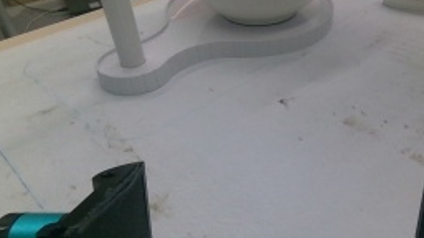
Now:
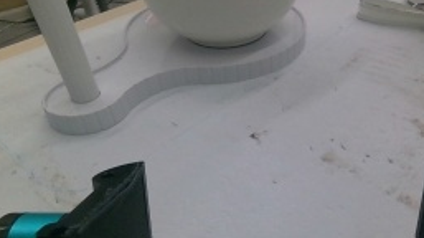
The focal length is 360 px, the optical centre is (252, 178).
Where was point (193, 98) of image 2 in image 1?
[228, 69]
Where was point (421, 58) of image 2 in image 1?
out of view
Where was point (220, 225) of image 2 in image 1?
[251, 171]
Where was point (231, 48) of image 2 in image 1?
[263, 26]
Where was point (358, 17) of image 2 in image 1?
[384, 3]
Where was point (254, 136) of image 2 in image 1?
[283, 101]
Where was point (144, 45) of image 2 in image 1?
[183, 21]
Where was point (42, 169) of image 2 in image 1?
[95, 121]
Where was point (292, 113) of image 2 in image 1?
[318, 84]
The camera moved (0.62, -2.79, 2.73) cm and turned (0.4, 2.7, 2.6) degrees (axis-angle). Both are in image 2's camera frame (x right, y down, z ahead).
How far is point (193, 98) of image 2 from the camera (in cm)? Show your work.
Match in image 1: (228, 69)
Lens distortion: small
Without the rotation = (228, 69) rotated by (-0.4, -2.7, -2.6) degrees = (206, 73)
Parallax in y = 73 - 98 = -25 px
Pixels from centre = 73 - 178 = -105 px
Depth = (focal length * move down - pixels from centre * move ahead) / parallax = (360 * (-2.79) - (-105) * 2.73) / (-25) = (-1004.4 - (-286.65)) / (-25) = -717.75 / (-25) = 28.7 cm
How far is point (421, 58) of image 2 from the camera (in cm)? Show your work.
Match in image 1: out of view, so can't triangulate
Depth ~ 32.3 cm
